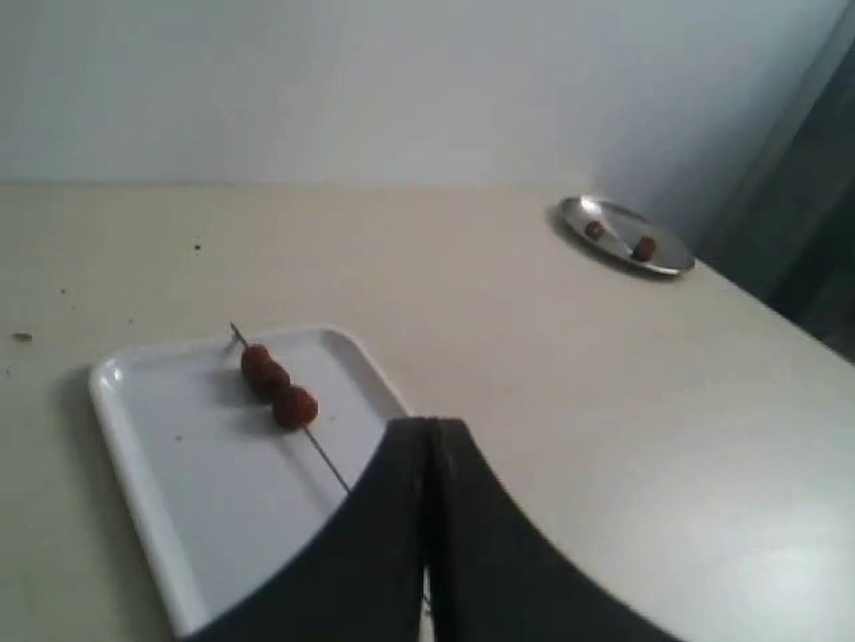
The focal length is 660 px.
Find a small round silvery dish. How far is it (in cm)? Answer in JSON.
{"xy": [612, 228], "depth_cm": 94.6}
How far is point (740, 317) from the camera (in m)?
0.81
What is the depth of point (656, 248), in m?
0.93
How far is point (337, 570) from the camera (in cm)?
7.0
